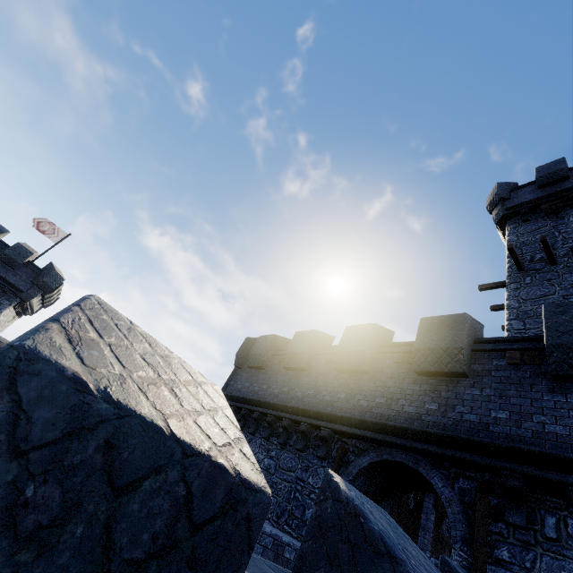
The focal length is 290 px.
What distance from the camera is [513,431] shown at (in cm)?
602

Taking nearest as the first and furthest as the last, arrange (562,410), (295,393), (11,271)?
(562,410), (295,393), (11,271)

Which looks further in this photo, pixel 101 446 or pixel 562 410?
pixel 562 410

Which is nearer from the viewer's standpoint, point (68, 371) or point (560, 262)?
point (68, 371)

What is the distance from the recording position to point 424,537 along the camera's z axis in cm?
1138

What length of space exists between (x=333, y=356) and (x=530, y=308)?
9.34 metres

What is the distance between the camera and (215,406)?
202cm

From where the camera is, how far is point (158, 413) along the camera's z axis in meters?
1.28

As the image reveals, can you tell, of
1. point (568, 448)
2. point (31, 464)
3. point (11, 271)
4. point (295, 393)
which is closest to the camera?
point (31, 464)

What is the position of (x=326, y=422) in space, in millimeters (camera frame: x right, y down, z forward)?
(1332, 4535, 9578)

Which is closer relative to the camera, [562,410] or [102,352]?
[102,352]

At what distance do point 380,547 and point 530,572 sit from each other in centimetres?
502

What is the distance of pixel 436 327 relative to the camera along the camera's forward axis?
8.48 metres

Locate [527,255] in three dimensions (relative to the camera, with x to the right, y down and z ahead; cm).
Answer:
(1246, -159, 1479)

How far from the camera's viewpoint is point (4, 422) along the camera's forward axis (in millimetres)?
904

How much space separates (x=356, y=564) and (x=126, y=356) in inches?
103

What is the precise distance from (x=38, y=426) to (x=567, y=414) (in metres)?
8.17

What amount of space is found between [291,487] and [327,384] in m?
3.41

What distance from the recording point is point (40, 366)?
983mm

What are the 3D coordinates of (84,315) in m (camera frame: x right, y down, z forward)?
(-1.14, 0.16, 1.61)

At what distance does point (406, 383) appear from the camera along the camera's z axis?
27.7 feet

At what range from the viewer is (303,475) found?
9.14 metres

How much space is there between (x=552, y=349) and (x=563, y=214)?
13600mm
